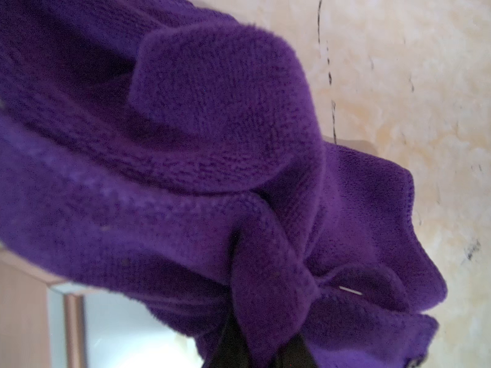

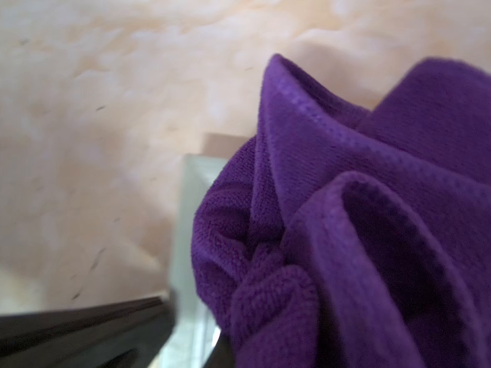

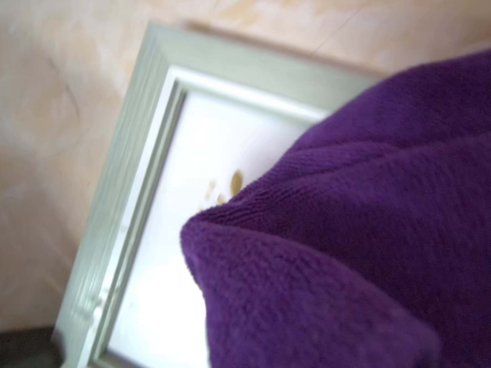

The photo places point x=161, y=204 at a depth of 5 inches.
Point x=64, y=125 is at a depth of 6 inches.
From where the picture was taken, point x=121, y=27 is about 5 inches away.
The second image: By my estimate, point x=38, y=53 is 6 inches from the camera.
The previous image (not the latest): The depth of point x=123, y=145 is 6 inches.
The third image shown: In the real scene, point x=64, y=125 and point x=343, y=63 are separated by 7 inches, point to point.
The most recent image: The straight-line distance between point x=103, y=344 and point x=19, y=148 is 5 inches.
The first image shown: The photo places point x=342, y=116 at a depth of 6 inches.
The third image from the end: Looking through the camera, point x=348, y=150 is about 5 inches away.
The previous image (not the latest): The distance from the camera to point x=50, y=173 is 6 inches.
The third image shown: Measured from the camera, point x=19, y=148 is 6 inches away.
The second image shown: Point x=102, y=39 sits 6 inches from the camera.
